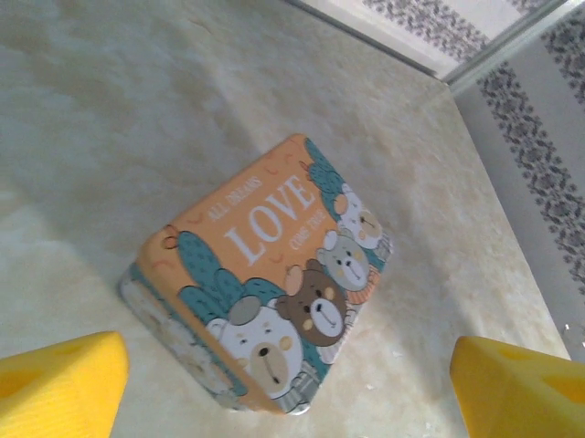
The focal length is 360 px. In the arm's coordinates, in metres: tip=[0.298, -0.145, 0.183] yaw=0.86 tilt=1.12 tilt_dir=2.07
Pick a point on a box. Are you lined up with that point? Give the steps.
Box: at (252, 286)
Where the gripper would land if lowered straight down: (119, 399)
Offset right in the image ≈ 0.043 m
Offset up in the image ≈ 0.057 m
Image right, in the arm's axes = (cos(yaw), sin(yaw)) = (cos(0.86), sin(0.86)) = (0.652, 0.758)
Image up, in the arm's axes = (-sin(yaw), cos(yaw)) = (-0.758, 0.652)
Move = offset right · image right + offset up · image up = 0.043 · (0.652, 0.758) + 0.057 · (-0.758, 0.652) = (-0.015, 0.070) m
Target = tip + move = (0.298, -0.145) + (-0.015, 0.070) = (0.283, -0.075) m
Length of the move = √((-0.015)² + 0.070²) = 0.072 m
Lined up (within 0.02 m)? 0.072 ≥ 0.02, so no
